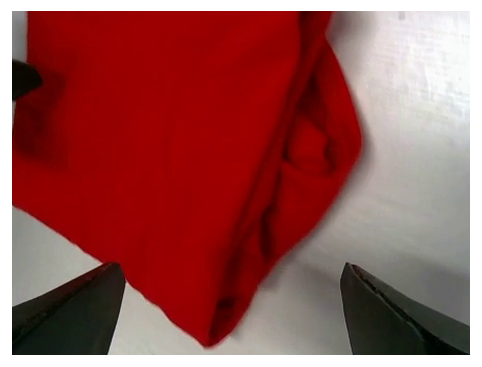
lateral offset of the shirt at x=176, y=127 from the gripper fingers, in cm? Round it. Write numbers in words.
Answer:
Four centimetres to the left
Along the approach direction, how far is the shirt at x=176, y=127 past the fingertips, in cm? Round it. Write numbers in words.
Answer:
Twelve centimetres
